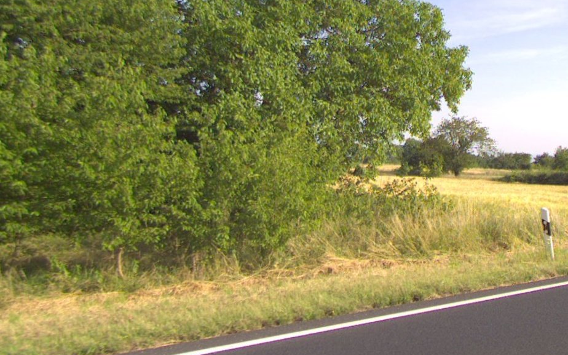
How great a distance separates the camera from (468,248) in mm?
13632

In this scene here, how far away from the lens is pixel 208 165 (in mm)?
11193

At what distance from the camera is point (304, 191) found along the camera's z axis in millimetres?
13302

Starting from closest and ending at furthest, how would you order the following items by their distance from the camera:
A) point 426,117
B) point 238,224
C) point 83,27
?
point 238,224 → point 83,27 → point 426,117

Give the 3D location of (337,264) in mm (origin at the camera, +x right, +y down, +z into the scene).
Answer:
(1083, 1638, 11955)

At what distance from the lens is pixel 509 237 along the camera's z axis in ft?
47.4

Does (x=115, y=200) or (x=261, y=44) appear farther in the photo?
(x=261, y=44)

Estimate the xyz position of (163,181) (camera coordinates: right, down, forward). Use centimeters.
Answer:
(-192, 5, 1025)

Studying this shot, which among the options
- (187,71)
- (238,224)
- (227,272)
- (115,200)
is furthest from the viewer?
(187,71)

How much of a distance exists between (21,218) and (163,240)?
7.38ft

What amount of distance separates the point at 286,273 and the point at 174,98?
36.5 feet

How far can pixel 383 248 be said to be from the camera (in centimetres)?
1269

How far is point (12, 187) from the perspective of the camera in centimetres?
1214

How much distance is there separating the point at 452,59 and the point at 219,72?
10.5 m

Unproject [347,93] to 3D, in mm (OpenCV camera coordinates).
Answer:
(2296, -2875, 21570)

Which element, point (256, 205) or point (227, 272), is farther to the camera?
point (256, 205)

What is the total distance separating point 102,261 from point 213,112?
8311mm

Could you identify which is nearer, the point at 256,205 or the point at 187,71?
the point at 256,205

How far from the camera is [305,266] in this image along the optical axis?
11919 mm

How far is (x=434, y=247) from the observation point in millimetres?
13161

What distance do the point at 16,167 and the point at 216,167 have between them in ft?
10.3

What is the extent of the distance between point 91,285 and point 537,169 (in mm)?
69283

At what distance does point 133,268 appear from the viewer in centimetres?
1128
